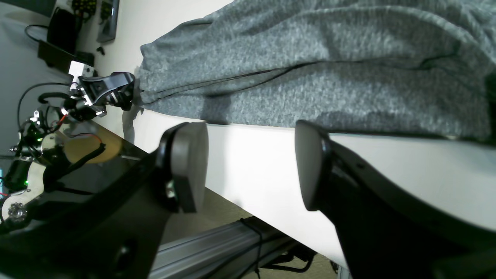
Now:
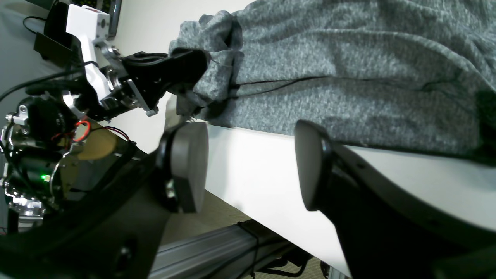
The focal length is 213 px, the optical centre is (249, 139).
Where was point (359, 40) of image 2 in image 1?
[351, 18]
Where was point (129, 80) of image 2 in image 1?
moved
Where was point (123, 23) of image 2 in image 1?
[122, 26]
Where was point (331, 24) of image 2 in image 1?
[322, 4]
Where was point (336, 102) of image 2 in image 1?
[331, 89]
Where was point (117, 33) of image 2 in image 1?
[116, 35]
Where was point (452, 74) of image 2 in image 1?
[450, 48]
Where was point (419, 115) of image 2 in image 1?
[418, 96]
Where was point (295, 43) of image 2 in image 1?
[285, 29]
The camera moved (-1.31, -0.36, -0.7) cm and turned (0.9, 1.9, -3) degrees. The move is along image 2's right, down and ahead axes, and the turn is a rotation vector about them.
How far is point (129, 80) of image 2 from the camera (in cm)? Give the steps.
Same point in image 1: it moved, so can't triangulate
Depth ≈ 27.0 cm
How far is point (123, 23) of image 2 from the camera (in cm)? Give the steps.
Same point in image 1: (122, 26)
Lens distortion: small
With the camera's turn undone = (122, 26) rotated by (-0.9, -1.9, 3) degrees = (120, 21)
Parallax in x = 120 - 123 = -3 px, too small to triangulate
Depth ≈ 55.7 cm
